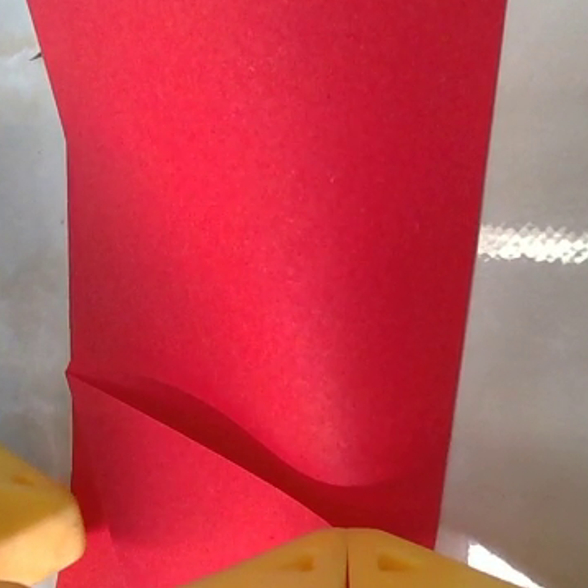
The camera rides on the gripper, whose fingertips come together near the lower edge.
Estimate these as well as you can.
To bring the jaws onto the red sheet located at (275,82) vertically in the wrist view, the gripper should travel six centimetres up.
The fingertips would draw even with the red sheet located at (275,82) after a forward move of four centimetres.
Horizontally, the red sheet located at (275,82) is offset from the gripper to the left.
